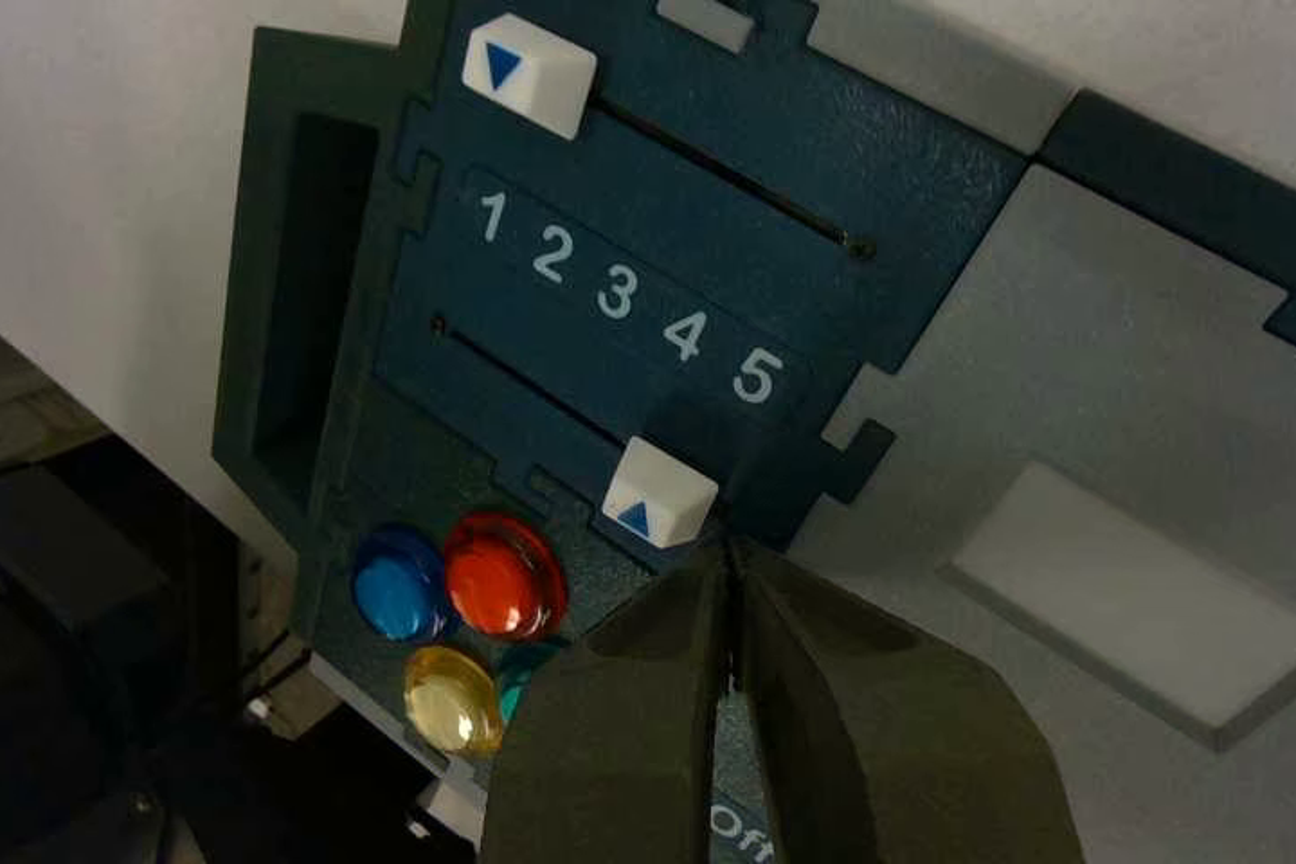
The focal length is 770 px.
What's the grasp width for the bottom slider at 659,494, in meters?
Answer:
approx. 0.019 meters
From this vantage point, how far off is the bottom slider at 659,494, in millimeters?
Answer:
approx. 139 millimeters
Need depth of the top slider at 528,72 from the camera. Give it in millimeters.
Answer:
approx. 119 millimeters
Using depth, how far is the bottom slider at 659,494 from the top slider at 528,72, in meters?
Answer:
approx. 0.073 meters
